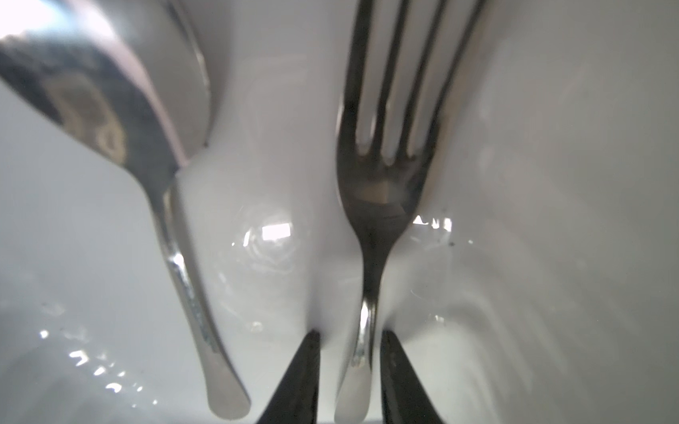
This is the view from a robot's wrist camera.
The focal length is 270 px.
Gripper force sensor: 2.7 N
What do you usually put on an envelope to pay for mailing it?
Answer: A postage stamp
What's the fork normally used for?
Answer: Picking up and eating food
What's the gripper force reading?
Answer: The gripper force reads 2.7 N.
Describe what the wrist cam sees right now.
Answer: A metal fork and a metal spoon lie side by side on a glossy white surface, with the spoon on the left. Two dark gripper fingertips reach in from the bottom edge, on either side of the fork's handle.
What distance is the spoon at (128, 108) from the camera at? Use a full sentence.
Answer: The spoon at (128, 108) is at a depth of 5.1 cm.
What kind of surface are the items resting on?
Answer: They're on a smooth, shiny white surface that reflects the lights.
